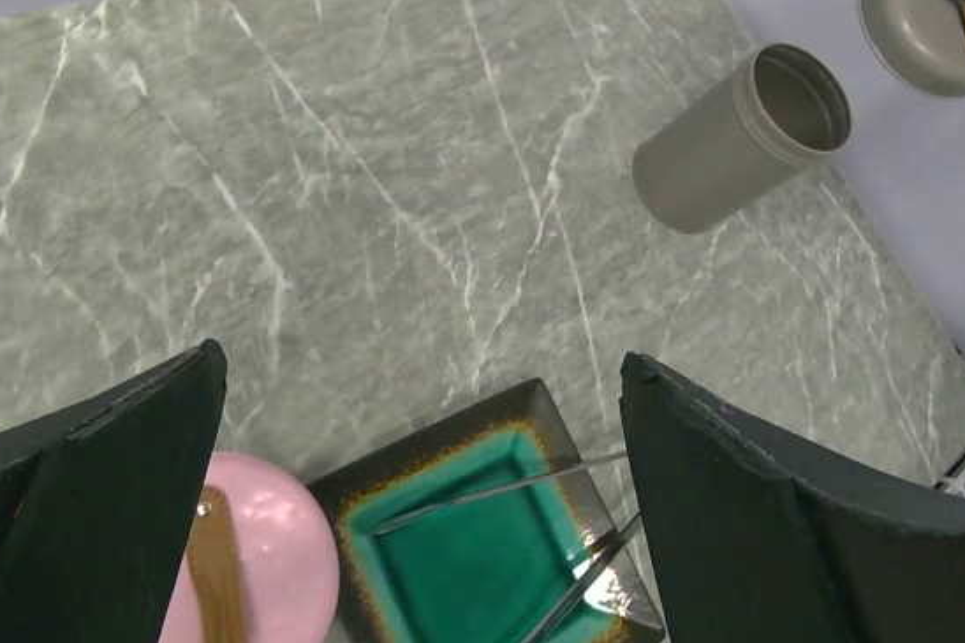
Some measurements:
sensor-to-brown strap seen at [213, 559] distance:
27.6 centimeters
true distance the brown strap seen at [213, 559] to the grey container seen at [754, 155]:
47.9 centimeters
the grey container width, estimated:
9.3 centimeters
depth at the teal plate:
45.7 centimeters
